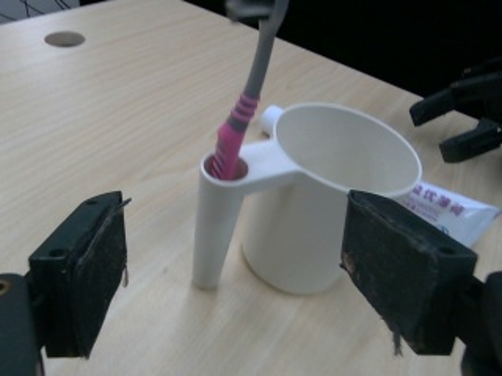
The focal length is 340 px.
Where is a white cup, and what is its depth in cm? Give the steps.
Position in the image: (331, 152)
Edges: (302, 294), (315, 103)
Size in the image = √((315 − 302)² + (294 − 103)²) = 191 px
Real size ≈ 11.7 cm
Distance = focal length × real size ÷ size in the image = 340 × 11.7 ÷ 191 = 20.8 cm
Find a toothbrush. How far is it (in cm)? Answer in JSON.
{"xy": [229, 137], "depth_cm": 13.7}
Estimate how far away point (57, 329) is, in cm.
6.8
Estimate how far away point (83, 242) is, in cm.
7.3
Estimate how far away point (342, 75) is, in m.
0.465
